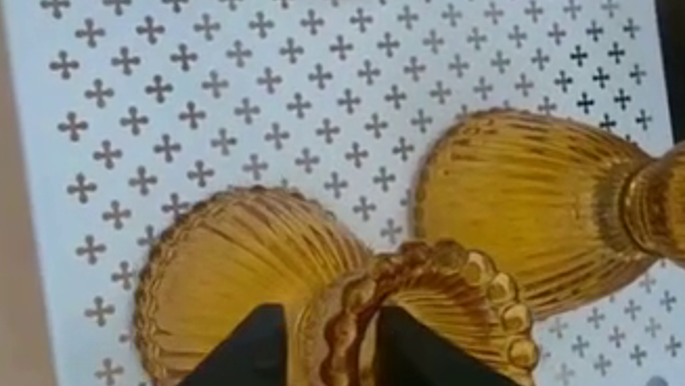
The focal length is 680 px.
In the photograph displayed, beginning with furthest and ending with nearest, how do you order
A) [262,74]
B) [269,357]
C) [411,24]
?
1. [411,24]
2. [262,74]
3. [269,357]

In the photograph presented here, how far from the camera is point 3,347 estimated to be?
0.277m

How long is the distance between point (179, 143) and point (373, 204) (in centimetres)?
6.1

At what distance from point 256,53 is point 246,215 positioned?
47 mm

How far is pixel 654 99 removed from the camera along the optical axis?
0.252 metres

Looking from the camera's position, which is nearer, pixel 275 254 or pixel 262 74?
pixel 275 254

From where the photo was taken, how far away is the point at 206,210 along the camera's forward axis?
0.179 metres

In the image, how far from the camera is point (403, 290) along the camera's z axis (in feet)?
0.374

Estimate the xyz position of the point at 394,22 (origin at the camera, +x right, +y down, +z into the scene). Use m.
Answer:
(0.015, -0.051, 0.211)

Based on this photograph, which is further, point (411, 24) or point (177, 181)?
point (411, 24)

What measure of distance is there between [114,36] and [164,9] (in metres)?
0.016

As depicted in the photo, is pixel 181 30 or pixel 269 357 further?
pixel 181 30

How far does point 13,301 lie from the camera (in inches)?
11.03

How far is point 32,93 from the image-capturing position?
16.5 cm

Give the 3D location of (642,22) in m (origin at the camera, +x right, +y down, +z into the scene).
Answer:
(0.103, -0.059, 0.252)

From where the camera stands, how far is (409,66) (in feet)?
0.696

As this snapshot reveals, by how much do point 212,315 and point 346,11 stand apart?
0.321ft

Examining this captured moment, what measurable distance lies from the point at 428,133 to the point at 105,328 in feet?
0.364

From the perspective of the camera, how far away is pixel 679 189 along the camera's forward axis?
15.8cm

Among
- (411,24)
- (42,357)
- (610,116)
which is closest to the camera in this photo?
(411,24)

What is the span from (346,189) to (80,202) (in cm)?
7.5

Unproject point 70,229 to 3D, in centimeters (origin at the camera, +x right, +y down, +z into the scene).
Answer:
(-6.9, 0.9, 16.6)

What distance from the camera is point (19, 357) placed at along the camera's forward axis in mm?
280
